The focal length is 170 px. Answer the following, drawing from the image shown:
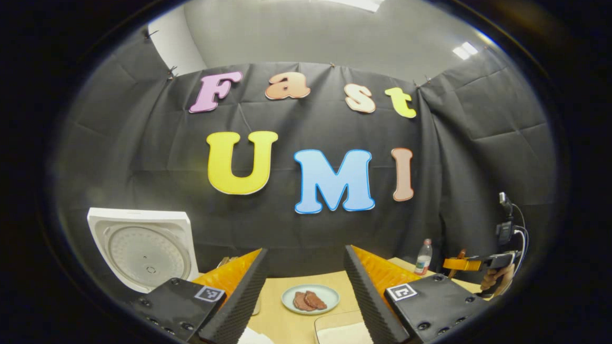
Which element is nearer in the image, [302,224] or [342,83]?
[302,224]

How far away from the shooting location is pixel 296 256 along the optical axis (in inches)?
27.15

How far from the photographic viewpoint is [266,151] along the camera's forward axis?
76.4cm

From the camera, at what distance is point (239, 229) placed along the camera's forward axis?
2.213 ft

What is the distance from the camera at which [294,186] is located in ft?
2.460

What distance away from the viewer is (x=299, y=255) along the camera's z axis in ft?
2.272

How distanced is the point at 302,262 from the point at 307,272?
73 mm

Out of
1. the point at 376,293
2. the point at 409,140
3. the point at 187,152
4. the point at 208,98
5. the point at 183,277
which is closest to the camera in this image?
the point at 376,293

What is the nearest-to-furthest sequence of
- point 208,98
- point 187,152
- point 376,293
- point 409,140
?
point 376,293 < point 187,152 < point 208,98 < point 409,140

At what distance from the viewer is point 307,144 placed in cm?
79.9

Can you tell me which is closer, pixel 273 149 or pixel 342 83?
pixel 273 149

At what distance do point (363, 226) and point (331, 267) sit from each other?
0.287 metres

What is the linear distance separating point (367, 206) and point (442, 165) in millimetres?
601

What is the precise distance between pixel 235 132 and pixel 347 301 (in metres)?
0.987

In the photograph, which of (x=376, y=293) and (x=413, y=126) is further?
(x=413, y=126)

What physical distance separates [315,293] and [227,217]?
0.540 m

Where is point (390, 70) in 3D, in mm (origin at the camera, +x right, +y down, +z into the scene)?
(1316, -1802, 1910)

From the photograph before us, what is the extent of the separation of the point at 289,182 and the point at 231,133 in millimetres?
399

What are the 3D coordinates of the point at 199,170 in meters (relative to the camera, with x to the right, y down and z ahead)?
(-0.511, -0.014, 0.691)

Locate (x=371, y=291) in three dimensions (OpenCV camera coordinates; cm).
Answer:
(3.9, 8.0, 7.0)

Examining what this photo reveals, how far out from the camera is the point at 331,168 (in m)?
0.787

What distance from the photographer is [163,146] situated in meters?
0.662

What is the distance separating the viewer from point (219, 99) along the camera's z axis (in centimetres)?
79.4
